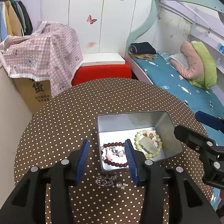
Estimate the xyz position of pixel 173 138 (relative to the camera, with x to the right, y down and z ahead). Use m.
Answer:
(0.121, 0.052, 0.181)

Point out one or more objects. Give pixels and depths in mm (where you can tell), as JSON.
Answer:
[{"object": "metal tin", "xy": [169, 137], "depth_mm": 194}, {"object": "pale green bead bracelet", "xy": [158, 146]}, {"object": "pearl earring", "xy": [121, 185], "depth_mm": 164}, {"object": "dark red bead bracelet", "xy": [115, 164]}, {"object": "dotted tabletop", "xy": [72, 112], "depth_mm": 267}]

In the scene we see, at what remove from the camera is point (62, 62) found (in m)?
0.694

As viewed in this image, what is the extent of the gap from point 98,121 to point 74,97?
148mm

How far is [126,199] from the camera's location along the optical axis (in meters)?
0.151

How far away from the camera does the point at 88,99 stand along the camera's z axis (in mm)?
300

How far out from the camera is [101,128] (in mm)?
221

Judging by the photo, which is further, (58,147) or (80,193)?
(58,147)

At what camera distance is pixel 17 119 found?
66.1cm

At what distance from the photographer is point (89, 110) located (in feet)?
0.903

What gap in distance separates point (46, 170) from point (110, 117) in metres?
0.142

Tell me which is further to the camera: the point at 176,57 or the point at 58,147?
the point at 176,57

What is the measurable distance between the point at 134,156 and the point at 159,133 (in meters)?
0.170

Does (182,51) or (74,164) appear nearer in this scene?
(74,164)

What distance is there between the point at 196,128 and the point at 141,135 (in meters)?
0.215

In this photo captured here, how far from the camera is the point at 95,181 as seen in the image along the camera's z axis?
0.558ft

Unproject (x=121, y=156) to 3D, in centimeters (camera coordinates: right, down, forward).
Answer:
(2.0, 9.1, 20.5)

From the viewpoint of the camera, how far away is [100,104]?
29.3 centimetres
